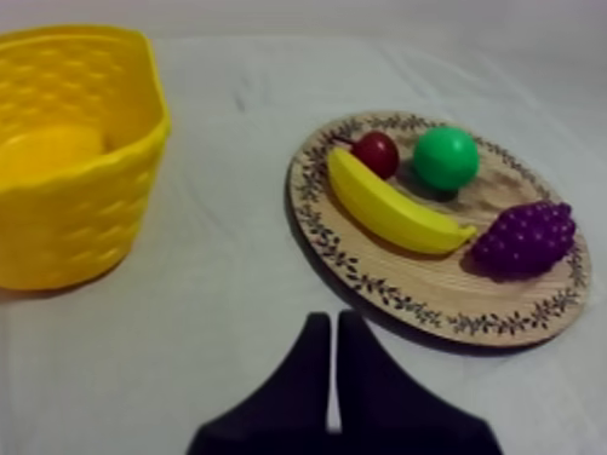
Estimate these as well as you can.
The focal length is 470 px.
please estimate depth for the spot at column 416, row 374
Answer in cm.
31.5 cm
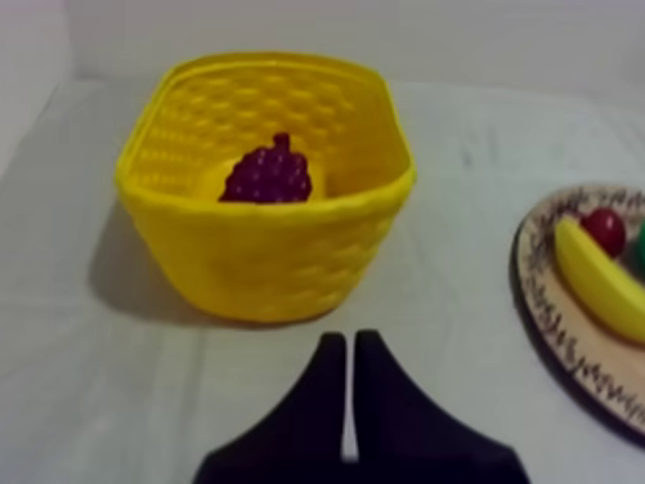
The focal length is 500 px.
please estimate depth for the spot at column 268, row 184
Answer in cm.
39.6 cm
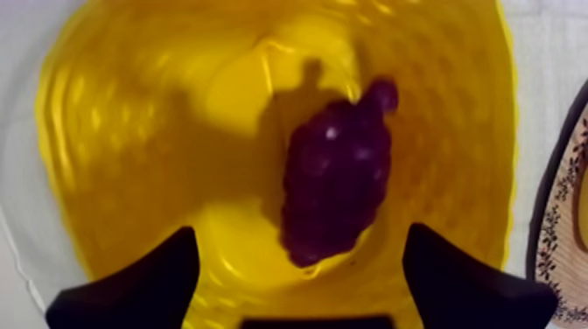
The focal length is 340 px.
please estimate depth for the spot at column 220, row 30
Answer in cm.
18.7 cm
